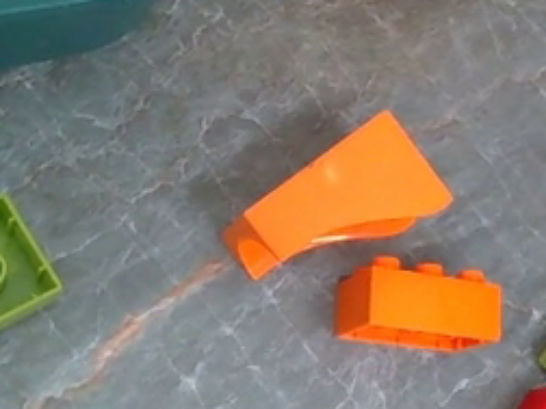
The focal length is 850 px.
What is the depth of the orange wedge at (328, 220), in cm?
28.3
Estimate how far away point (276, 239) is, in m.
0.26
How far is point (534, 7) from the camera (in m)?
0.36
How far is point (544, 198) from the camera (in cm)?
34.4
